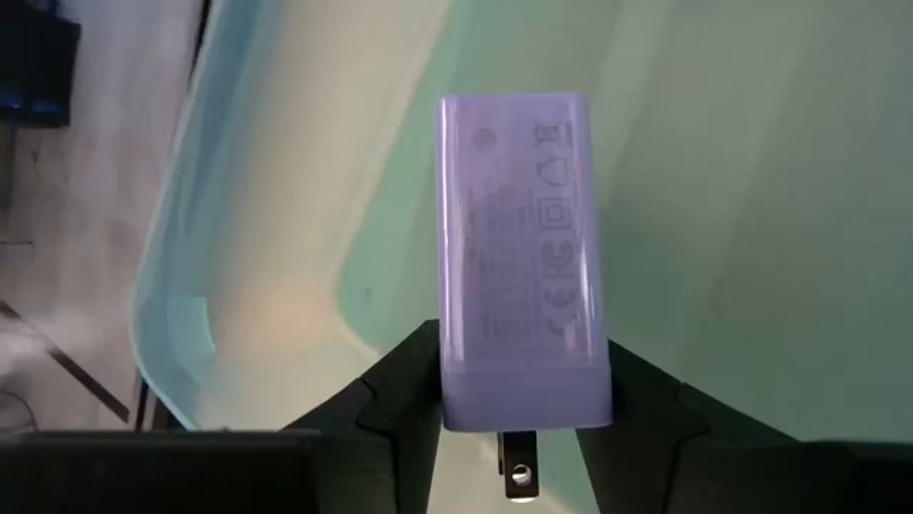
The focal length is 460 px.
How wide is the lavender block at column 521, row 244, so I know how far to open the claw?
2.8 centimetres
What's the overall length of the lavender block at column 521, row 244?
6.0 centimetres
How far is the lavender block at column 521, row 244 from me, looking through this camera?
8.2 centimetres
